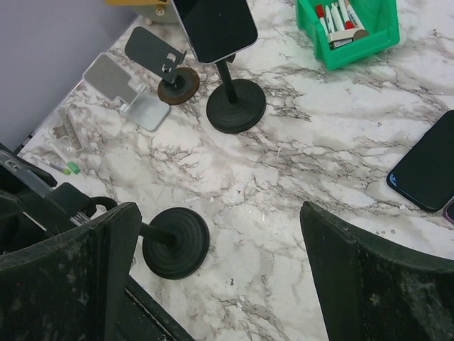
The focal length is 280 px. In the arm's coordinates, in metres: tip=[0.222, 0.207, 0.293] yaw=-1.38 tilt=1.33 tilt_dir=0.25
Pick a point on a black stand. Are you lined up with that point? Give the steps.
Black stand: at (237, 103)
Spot straight below the gripper: (279, 270)
Offset right in the image ≈ -0.045 m
Offset up in the image ≈ 0.282 m
Image right, in the arm's axes = (cos(yaw), sin(yaw)) = (cos(-1.38), sin(-1.38)) = (0.190, -0.982)
Image up, in the arm's axes = (-sin(yaw), cos(yaw)) = (0.982, 0.190)
Move = offset right * image right + offset up * image up = -0.045 * (0.190, -0.982) + 0.282 * (0.982, 0.190) = (0.268, 0.098) m
Goal = tip + move = (0.222, 0.207) + (0.268, 0.098) = (0.490, 0.305) m
Distance to move = sqrt(0.268^2 + 0.098^2) = 0.285 m
Lined up (within 0.02 m)? 0.285 >= 0.02, so no
